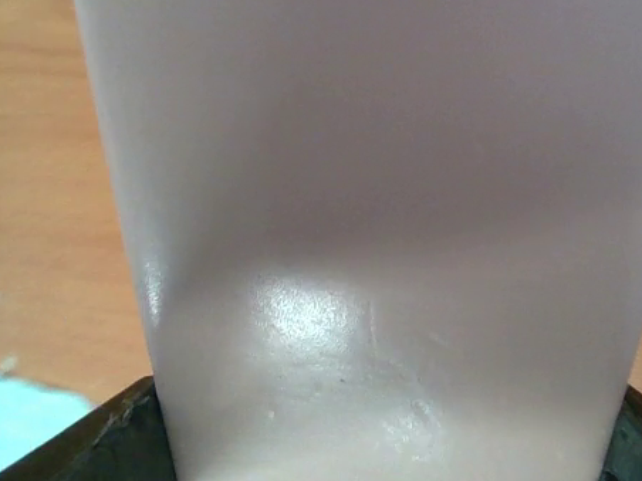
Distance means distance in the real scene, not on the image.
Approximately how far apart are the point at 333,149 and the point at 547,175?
0.078ft

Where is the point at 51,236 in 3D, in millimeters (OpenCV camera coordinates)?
(-127, -2, 274)

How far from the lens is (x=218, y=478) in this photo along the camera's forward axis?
0.090 m

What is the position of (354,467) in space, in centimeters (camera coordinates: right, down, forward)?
(0.5, 3.3, 8.4)

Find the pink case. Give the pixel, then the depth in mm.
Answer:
(385,155), 60 mm

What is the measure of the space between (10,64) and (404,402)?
24.6 cm

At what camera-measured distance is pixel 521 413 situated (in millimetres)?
74

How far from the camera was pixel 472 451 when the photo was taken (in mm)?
78

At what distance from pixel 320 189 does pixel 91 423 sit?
46 mm

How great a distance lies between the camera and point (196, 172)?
0.065 meters

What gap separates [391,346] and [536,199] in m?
0.026

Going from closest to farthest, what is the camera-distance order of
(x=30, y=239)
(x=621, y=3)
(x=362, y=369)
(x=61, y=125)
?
(x=621, y=3) < (x=362, y=369) < (x=61, y=125) < (x=30, y=239)

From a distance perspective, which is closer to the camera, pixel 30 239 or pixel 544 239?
pixel 544 239

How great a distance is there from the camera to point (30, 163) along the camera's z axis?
264 millimetres

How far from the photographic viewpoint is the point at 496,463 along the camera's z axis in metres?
0.079

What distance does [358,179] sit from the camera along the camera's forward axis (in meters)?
0.062

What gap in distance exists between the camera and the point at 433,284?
2.62 inches

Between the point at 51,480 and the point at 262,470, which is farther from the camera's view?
the point at 262,470
